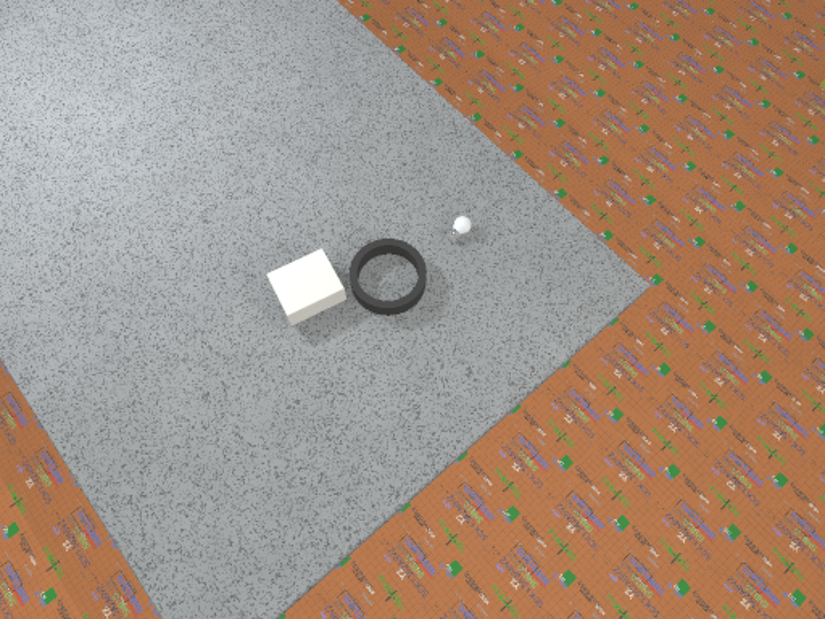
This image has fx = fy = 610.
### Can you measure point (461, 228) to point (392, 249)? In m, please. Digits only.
0.093

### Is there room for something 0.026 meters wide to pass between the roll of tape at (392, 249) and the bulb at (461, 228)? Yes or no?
Yes.

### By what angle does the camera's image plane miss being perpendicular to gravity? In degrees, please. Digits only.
23

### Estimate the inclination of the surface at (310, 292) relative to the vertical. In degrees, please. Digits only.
89

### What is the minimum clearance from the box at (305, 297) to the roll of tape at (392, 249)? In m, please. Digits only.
0.010

